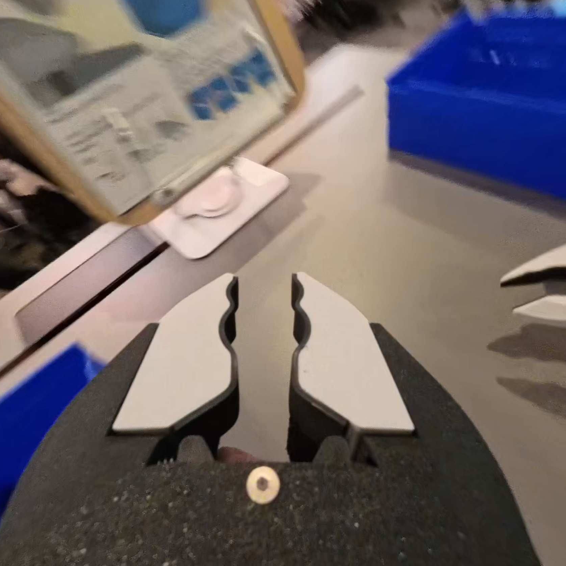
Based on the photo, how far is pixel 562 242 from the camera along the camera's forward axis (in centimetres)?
33.3

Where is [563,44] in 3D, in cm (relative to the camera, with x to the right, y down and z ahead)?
(38.5, -32.7, 41.6)

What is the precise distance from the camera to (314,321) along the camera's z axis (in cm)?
9.5

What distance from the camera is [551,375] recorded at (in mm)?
262

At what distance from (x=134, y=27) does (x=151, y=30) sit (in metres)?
0.017

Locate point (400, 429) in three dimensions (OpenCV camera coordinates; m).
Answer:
(0.027, 0.034, 0.062)

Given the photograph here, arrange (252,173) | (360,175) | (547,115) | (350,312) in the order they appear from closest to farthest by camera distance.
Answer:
(350,312) < (547,115) < (360,175) < (252,173)

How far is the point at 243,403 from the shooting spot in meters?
0.293

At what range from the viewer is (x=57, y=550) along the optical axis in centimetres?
3.7

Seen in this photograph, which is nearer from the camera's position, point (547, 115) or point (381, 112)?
point (547, 115)

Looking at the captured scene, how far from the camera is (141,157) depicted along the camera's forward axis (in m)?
0.302

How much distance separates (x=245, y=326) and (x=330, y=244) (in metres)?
0.167

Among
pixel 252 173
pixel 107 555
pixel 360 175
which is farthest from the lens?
pixel 252 173

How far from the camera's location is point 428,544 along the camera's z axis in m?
0.041

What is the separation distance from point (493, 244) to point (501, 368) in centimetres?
15.7

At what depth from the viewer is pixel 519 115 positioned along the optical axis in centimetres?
32.7

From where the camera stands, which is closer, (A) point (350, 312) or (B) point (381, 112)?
(A) point (350, 312)

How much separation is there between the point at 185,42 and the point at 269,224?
23.2cm

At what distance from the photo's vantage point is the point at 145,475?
0.047 metres

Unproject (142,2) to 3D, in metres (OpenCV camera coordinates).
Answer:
(-0.142, -0.281, 0.281)

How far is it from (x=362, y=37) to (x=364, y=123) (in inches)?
106.65

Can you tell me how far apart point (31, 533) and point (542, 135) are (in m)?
0.482

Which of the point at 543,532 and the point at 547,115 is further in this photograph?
the point at 547,115
